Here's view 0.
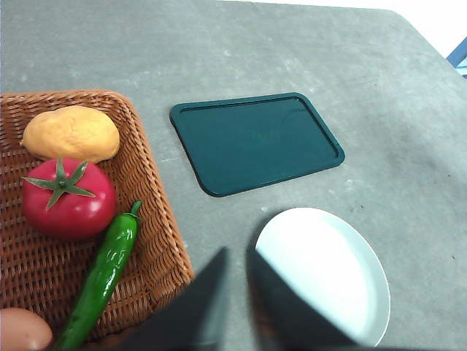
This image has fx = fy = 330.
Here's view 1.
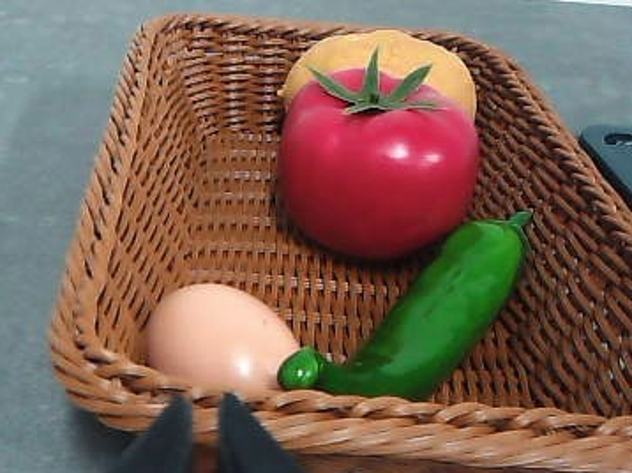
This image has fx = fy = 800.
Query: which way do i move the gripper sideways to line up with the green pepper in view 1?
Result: right
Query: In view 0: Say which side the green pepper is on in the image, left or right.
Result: left
